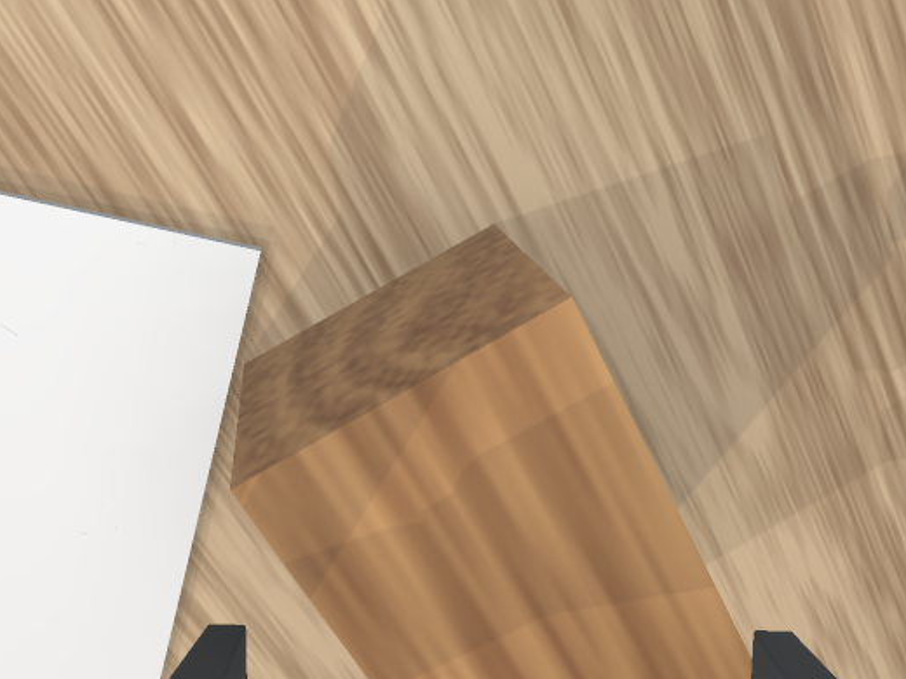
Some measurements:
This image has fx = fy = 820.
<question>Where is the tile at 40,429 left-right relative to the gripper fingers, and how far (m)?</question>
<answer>0.080m to the left.</answer>
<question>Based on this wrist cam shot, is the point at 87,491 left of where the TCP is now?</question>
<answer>Yes.</answer>
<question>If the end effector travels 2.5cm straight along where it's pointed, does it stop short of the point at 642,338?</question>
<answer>Yes.</answer>
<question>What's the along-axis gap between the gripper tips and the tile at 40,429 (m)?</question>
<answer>0.014m.</answer>
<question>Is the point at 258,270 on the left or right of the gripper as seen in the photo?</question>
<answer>Left.</answer>
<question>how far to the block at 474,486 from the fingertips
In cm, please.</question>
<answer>3.9cm.</answer>
